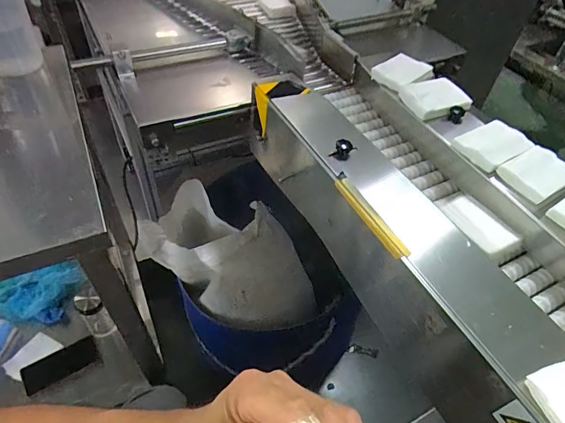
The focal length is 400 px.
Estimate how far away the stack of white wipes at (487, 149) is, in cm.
60.0
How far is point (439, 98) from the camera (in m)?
0.661
